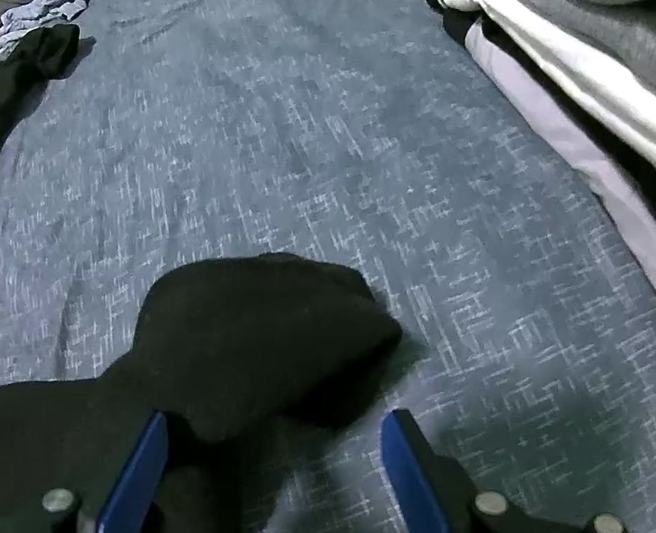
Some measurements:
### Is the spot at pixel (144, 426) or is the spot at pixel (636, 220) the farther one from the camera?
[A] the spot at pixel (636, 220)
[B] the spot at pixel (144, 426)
[A] the spot at pixel (636, 220)

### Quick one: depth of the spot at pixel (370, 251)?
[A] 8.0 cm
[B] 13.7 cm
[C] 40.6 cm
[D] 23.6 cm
[D] 23.6 cm

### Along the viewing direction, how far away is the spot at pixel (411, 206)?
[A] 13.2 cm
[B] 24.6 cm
[B] 24.6 cm

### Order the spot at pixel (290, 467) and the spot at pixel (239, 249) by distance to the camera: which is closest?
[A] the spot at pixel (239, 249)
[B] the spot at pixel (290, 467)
[B] the spot at pixel (290, 467)

